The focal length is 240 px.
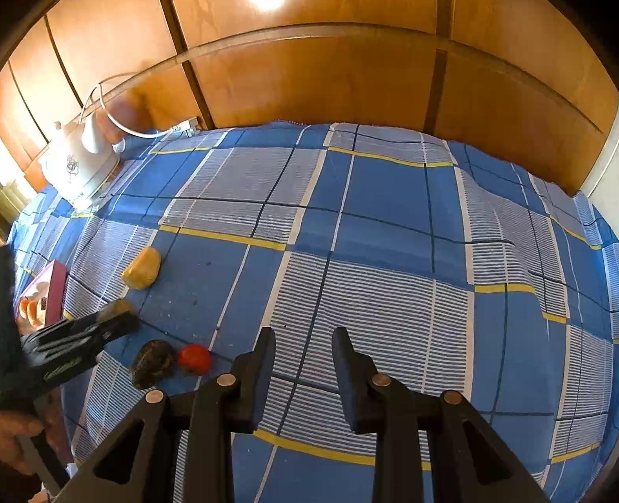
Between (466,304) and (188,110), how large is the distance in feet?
1.700

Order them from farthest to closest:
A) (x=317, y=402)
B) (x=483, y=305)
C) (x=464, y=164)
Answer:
(x=464, y=164), (x=483, y=305), (x=317, y=402)

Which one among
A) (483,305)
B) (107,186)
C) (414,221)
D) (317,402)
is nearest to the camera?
(317,402)

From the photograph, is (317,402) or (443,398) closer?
(443,398)

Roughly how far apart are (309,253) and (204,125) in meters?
0.366

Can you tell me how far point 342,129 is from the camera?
0.315 metres

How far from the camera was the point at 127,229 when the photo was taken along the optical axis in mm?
257

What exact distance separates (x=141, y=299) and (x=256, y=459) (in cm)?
19.0

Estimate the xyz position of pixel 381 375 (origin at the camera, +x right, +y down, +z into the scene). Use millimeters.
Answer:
(27, 45, 78)

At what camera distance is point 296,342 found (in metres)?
0.173

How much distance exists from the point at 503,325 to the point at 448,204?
0.453 ft

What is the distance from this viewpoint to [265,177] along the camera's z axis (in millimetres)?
274

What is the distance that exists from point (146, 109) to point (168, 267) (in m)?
0.396

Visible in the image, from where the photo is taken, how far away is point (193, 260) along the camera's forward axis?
0.223 metres

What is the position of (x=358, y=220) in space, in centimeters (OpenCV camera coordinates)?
(4.7, -3.0, 22.8)

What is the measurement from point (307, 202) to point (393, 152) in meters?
0.143

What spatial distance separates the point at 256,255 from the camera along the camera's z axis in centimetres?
21.8

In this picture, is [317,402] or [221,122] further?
[221,122]

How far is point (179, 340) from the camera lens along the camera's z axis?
17.9 centimetres

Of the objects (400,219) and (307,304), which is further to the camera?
(400,219)

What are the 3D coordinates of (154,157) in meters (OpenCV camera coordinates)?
(-0.277, -0.176, 0.348)

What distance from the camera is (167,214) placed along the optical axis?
0.263 m

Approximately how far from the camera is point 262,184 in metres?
0.268
